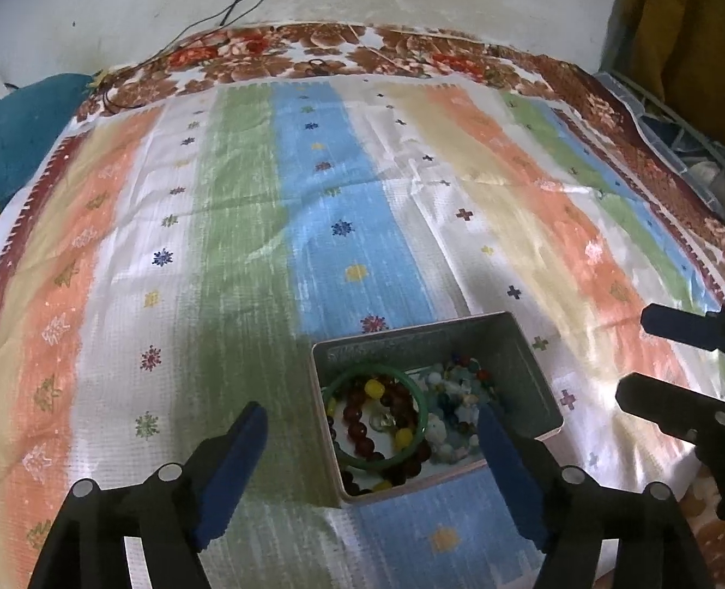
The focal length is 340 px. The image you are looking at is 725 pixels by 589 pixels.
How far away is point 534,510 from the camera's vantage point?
0.059 m

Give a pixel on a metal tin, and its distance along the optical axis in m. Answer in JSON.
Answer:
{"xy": [529, 365], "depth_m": 0.197}

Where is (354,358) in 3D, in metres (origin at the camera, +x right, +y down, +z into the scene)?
(-0.005, 0.041, 0.211)

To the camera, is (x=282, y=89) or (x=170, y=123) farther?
(x=282, y=89)

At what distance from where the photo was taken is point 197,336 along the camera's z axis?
0.244m

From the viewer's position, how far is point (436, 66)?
68.8cm

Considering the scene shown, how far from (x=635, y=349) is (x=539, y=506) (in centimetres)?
35.2

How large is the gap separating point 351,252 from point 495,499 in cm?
24.8

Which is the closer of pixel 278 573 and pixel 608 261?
pixel 278 573

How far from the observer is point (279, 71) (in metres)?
0.607

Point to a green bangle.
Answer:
(414, 388)

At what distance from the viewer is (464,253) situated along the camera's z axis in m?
0.328

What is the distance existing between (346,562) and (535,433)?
0.149 metres

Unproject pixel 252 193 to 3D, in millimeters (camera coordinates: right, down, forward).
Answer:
(-126, -117, 359)

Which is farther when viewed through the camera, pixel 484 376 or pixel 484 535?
pixel 484 376

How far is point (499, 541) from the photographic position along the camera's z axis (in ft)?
0.549

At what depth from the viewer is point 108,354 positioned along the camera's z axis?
22.3 centimetres

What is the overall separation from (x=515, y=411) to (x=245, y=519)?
19.9 centimetres

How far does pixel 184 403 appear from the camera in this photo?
0.208 meters
